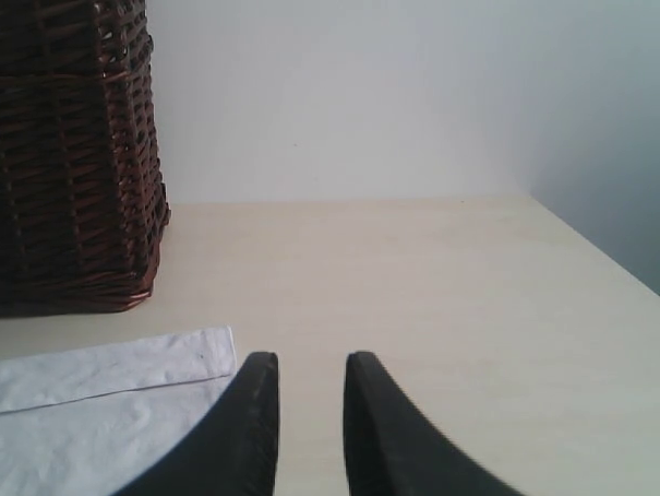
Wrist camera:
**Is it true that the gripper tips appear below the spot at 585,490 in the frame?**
no

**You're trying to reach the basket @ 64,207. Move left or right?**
left

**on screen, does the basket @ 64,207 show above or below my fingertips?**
above

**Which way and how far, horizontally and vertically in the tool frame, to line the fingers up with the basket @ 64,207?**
7.5 inches to the left, 2.1 inches down

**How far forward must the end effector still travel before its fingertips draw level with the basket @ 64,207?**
12.3 inches

